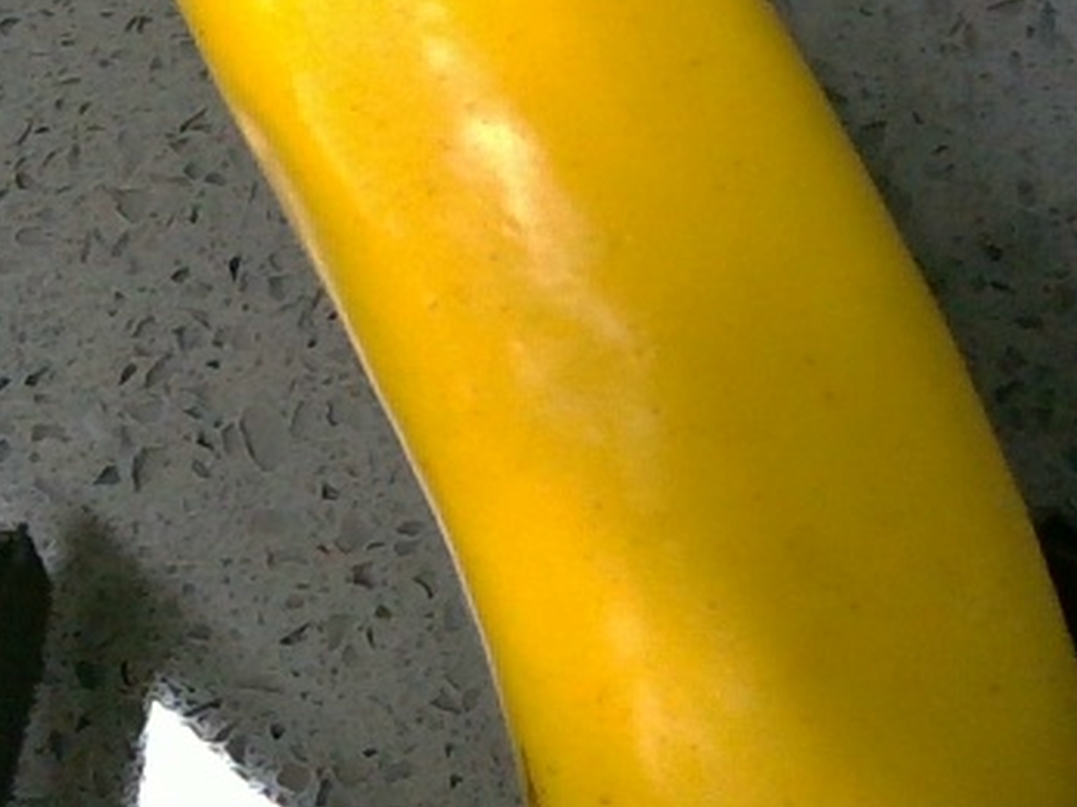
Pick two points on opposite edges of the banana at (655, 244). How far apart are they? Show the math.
Actual size ≈ 3.5 cm
Opposite edges: (361, 354), (861, 168)
Size in pixels = √((861 - 361)² + (354 - 168)²) = 533 px
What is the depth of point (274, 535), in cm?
11.3
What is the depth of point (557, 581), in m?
0.074
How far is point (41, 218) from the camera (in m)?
0.119
